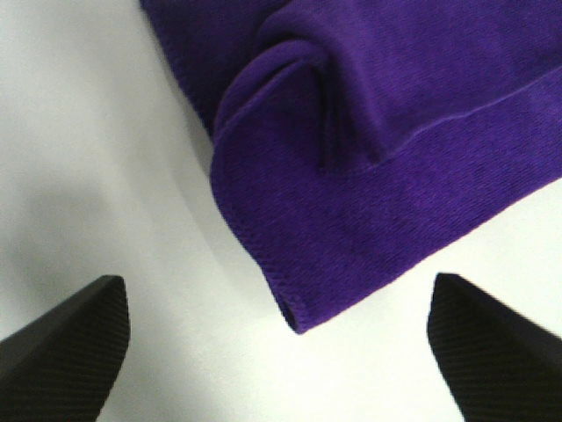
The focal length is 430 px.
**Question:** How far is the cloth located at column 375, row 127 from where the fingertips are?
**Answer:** 7.3 cm

